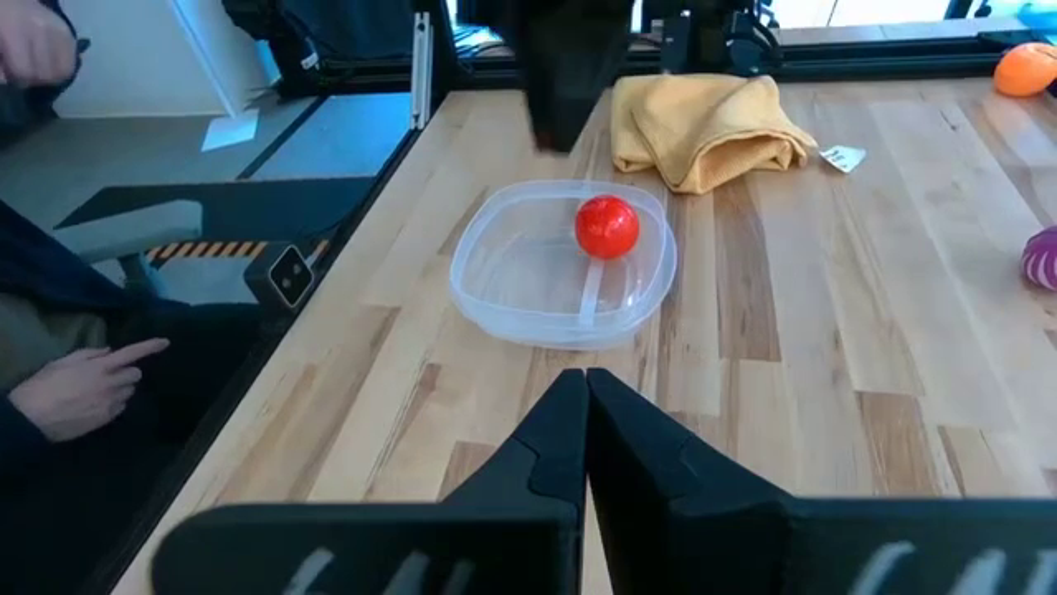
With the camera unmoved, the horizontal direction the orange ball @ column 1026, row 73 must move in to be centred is left.
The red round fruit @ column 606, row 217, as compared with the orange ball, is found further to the left in the image.
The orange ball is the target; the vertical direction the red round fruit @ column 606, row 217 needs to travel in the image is up.
